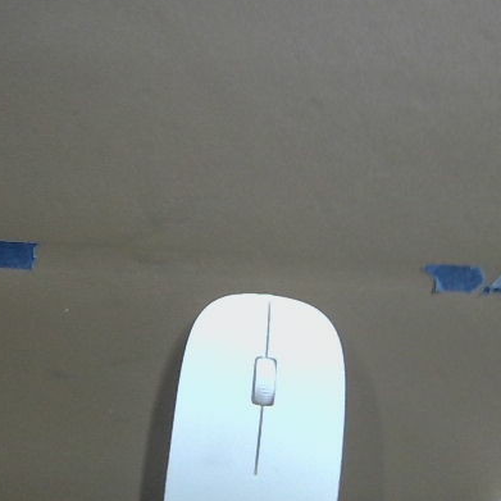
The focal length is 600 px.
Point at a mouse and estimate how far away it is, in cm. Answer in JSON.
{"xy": [258, 427], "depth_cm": 19.1}
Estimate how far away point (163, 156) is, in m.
0.218
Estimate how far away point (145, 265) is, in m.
0.215
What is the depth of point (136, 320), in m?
0.212
